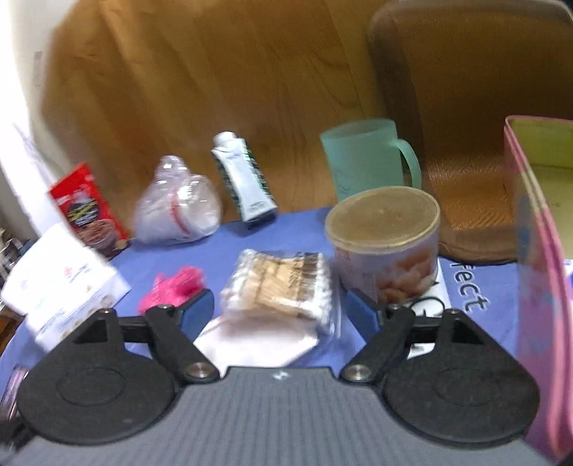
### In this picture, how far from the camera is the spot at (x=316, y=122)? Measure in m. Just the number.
0.331

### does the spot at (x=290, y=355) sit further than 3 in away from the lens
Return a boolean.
true

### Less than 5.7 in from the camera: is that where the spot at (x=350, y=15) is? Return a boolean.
false

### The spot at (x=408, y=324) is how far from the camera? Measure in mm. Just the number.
80

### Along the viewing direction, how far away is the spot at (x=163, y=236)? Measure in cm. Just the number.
38.0

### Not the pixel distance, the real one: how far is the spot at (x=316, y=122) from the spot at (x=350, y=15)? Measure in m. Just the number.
0.153

